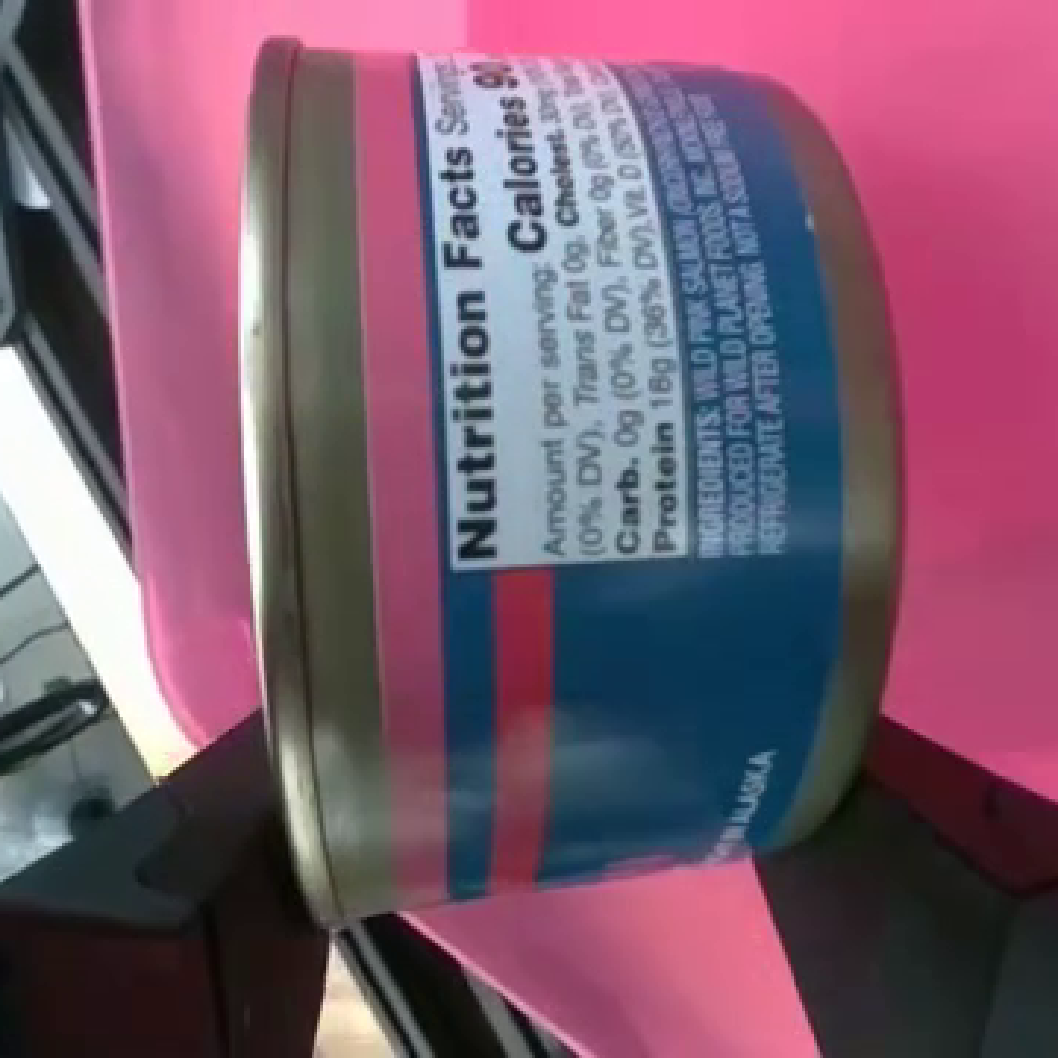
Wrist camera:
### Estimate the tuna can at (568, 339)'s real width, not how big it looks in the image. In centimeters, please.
Approx. 4.6 centimeters

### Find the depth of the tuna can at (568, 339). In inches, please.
Approx. 2.6 inches

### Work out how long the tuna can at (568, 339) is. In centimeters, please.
Approx. 6.7 centimeters

